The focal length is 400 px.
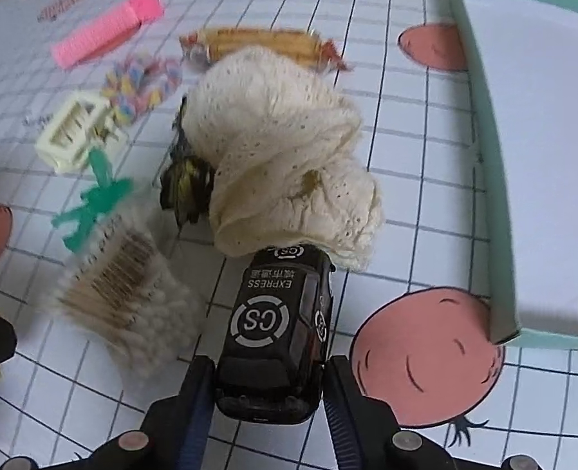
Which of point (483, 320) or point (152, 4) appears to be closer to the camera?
point (483, 320)

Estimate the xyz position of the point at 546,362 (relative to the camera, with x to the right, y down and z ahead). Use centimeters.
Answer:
(11.7, 5.5, 14.4)

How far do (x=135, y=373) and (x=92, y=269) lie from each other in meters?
0.053

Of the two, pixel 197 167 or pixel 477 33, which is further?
pixel 477 33

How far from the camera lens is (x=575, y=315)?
0.489ft

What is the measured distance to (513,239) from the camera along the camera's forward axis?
0.460 ft

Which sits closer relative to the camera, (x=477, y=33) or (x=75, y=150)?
(x=75, y=150)

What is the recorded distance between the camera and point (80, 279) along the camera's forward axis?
15.6 centimetres

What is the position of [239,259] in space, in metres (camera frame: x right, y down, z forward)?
(-0.023, 0.011, 0.182)

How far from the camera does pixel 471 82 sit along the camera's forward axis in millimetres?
212

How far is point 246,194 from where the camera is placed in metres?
0.147

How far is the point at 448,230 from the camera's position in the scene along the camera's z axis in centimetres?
17.9

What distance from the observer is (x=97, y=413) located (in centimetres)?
15.4

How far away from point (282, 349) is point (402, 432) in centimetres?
3.6

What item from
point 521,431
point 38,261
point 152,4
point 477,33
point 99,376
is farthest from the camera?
point 152,4

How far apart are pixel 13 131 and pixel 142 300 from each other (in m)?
0.233

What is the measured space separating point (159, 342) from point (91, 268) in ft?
0.162

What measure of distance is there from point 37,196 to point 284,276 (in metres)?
0.195

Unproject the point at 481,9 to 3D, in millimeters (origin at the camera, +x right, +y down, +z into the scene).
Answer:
(158, -185, 257)

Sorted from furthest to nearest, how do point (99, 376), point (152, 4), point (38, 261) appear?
1. point (152, 4)
2. point (38, 261)
3. point (99, 376)

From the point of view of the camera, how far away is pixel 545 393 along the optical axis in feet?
0.452

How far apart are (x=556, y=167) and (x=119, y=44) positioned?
33.5 cm

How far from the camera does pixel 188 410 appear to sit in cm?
8.2
